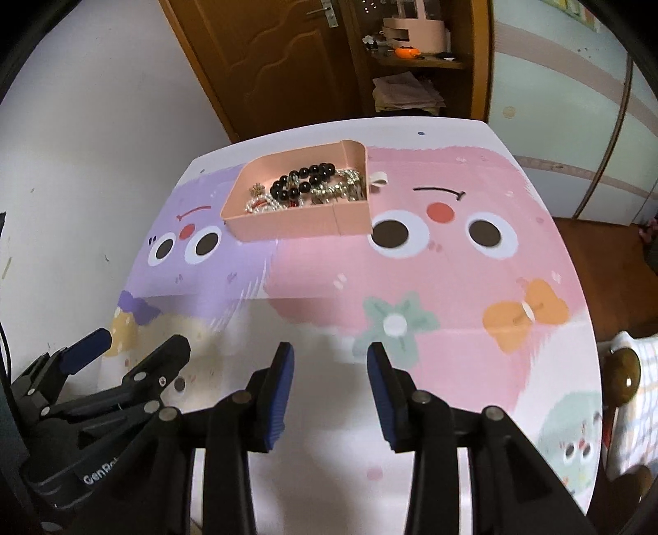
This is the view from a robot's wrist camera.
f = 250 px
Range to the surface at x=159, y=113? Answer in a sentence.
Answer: In this image, the depth of the surface at x=159, y=113 is roughly 75.5 centimeters.
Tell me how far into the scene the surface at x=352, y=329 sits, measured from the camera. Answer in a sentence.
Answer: The camera depth at the surface at x=352, y=329 is 22.0 centimeters.
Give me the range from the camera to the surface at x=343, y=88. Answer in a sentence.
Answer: The distance from the camera to the surface at x=343, y=88 is 106.7 centimeters.
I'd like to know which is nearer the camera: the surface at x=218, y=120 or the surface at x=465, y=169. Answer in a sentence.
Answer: Measured from the camera, the closer of the surface at x=218, y=120 and the surface at x=465, y=169 is the surface at x=465, y=169.
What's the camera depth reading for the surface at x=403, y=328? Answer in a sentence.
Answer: The depth of the surface at x=403, y=328 is 21.1 centimeters.
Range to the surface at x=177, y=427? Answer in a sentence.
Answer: Along the camera's viewing axis, the surface at x=177, y=427 is 6.0 centimeters out.
